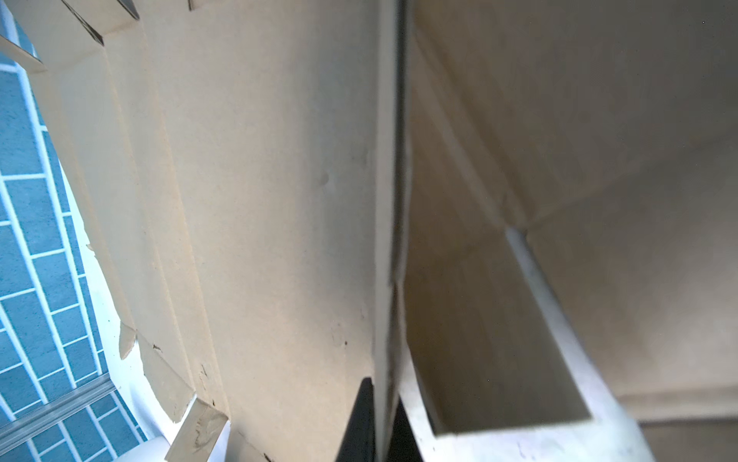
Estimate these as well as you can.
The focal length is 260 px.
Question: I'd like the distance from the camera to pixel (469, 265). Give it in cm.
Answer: Approximately 8.7 centimetres.

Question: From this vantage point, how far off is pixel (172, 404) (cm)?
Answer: Close to 28.3 centimetres.

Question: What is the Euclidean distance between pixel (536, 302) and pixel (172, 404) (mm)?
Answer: My estimate is 369 millimetres.

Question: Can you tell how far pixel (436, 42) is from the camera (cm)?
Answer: 7.4 centimetres from the camera.

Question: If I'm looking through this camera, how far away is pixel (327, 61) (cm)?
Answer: It's 8.3 centimetres away.

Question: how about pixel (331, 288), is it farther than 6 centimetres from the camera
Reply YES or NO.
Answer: YES

